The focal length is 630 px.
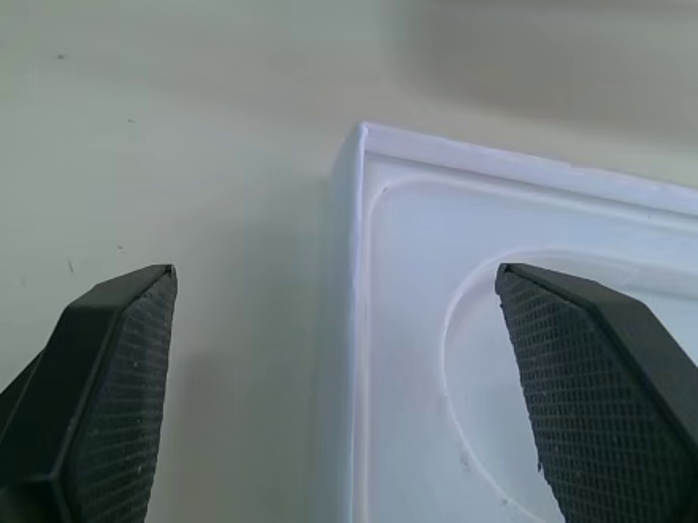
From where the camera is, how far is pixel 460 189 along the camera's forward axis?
0.15 metres

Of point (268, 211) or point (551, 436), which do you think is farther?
point (268, 211)

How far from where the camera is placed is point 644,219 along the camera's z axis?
0.540 feet

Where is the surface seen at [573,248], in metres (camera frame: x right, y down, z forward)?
(0.053, -0.003, 0.155)

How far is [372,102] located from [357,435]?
0.286 feet

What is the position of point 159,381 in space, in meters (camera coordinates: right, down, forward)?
(-0.027, 0.017, 0.087)

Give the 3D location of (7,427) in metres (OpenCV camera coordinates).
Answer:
(-0.034, 0.016, 0.059)

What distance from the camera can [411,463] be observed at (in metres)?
0.12

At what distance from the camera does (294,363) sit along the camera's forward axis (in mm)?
129

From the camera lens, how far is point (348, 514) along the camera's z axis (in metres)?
0.11

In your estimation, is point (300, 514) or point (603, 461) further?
point (300, 514)

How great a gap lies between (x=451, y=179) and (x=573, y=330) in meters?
0.08

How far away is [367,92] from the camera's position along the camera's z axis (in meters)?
0.17

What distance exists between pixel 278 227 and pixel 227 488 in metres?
0.06

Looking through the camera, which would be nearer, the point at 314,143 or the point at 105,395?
the point at 105,395

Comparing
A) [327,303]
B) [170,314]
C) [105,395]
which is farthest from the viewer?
[327,303]

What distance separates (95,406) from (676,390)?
5.9 centimetres

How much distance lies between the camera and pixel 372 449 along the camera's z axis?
124 millimetres

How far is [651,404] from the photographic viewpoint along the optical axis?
67 millimetres

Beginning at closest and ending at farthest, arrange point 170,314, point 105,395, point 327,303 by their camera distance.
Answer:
point 105,395 → point 170,314 → point 327,303

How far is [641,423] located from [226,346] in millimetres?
80

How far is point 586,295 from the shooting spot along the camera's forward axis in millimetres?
83

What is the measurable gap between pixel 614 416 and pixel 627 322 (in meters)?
0.01
